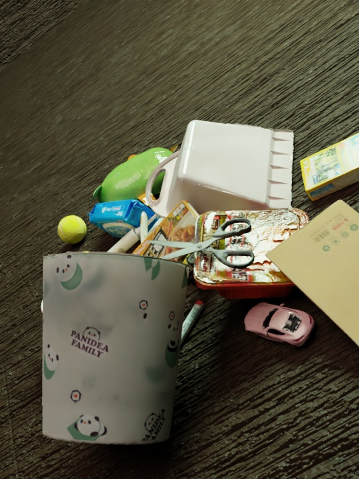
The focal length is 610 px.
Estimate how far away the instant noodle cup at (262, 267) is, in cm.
96.6
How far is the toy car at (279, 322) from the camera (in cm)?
90.8
